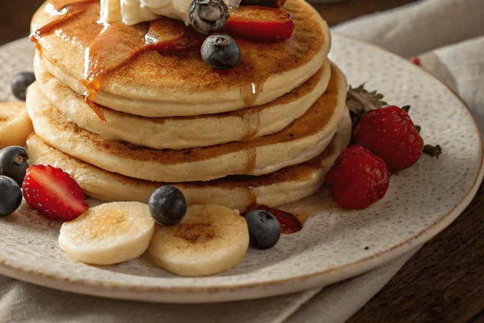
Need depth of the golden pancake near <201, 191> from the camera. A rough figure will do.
About 57 centimetres
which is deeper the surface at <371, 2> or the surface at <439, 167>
The surface at <371, 2>
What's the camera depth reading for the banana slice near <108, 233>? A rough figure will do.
About 55 centimetres
